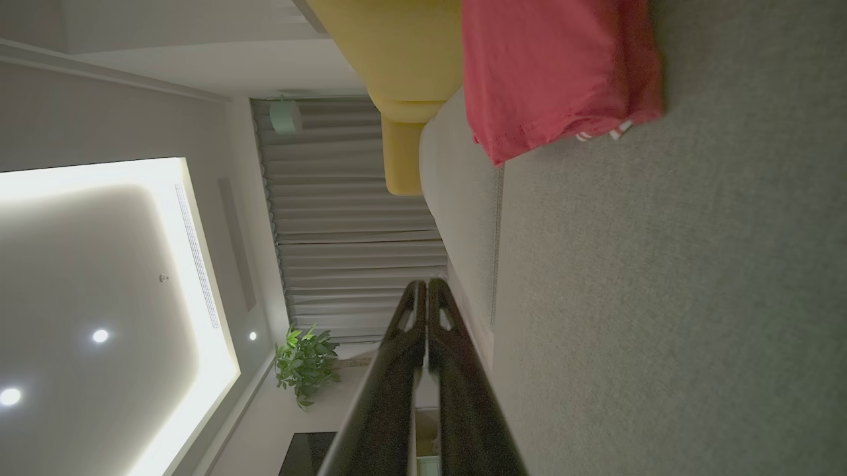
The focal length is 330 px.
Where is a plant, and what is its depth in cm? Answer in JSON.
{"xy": [304, 359], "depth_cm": 338.3}
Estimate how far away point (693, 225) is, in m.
0.127
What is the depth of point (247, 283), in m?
3.727
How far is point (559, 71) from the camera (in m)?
0.156
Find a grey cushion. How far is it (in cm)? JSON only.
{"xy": [468, 170], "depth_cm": 65.9}
